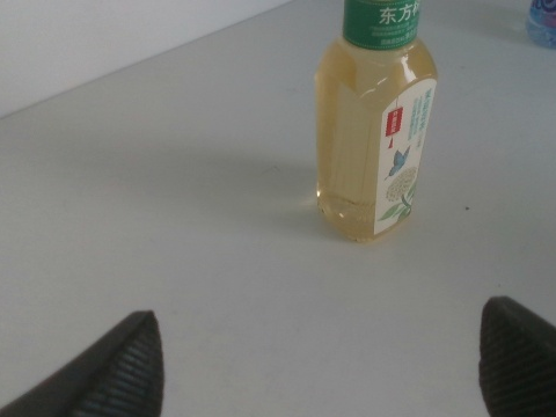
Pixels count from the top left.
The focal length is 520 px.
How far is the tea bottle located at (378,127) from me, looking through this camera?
Around 11.7 inches
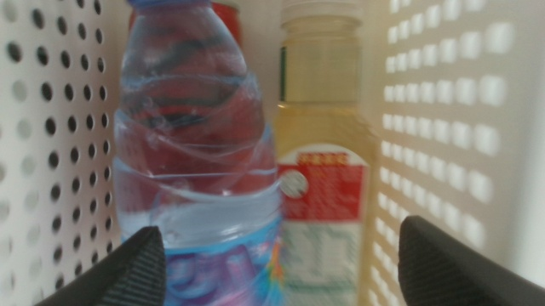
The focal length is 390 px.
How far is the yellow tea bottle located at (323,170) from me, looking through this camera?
Around 7.6 inches
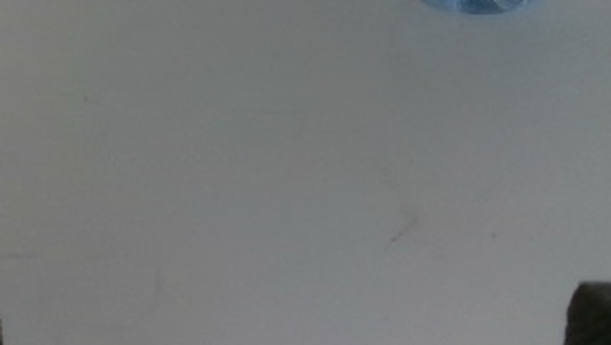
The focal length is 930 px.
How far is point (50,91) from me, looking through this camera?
Around 13.8 inches
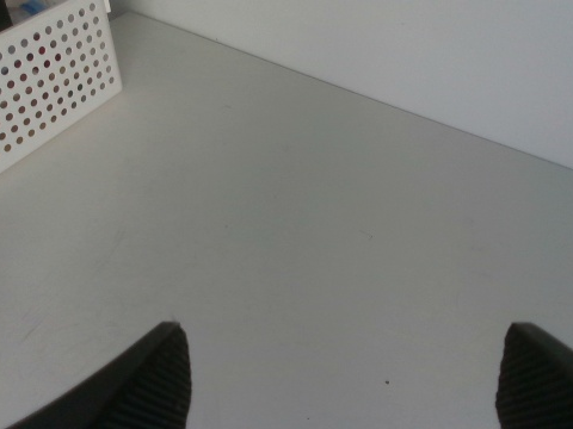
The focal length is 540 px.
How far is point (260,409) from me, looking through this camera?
Around 16.9 inches
